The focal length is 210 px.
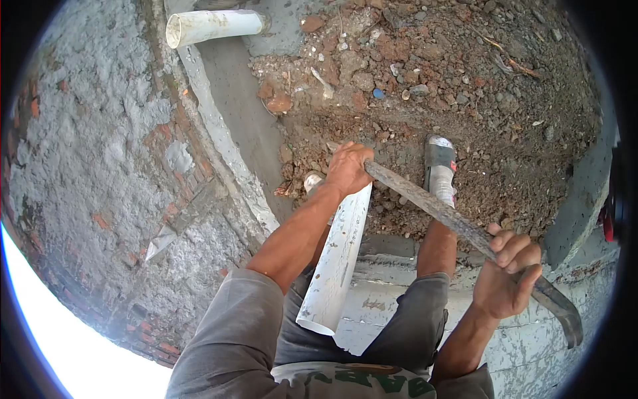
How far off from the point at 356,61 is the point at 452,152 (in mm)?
413

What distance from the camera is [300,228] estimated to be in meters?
0.331

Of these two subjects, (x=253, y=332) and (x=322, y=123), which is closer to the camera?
(x=253, y=332)

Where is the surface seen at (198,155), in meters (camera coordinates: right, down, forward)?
(-0.651, -0.218, 1.014)

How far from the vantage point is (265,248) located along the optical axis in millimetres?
308

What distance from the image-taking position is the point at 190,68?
1.575 ft

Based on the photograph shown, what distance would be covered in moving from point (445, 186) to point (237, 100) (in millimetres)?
703

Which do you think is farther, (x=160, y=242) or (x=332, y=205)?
(x=160, y=242)

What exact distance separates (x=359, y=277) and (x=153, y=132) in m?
1.185

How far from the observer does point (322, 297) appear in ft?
1.265

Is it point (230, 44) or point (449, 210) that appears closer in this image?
point (449, 210)

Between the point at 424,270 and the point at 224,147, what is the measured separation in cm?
71.0

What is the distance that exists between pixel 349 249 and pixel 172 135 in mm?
986

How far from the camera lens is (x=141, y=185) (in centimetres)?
69.6

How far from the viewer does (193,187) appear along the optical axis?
990 millimetres

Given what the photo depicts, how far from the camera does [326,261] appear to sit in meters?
0.456

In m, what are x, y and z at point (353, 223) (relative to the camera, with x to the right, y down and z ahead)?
(0.105, 0.077, 0.531)

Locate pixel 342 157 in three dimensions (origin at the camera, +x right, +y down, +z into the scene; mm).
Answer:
(56, -71, 385)

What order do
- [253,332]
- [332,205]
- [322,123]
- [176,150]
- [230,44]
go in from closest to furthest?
[253,332] → [332,205] → [230,44] → [322,123] → [176,150]

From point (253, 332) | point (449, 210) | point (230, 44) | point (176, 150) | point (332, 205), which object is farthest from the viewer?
point (176, 150)

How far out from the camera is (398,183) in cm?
30.7

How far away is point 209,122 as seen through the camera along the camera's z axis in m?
0.586

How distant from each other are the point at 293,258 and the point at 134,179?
871mm
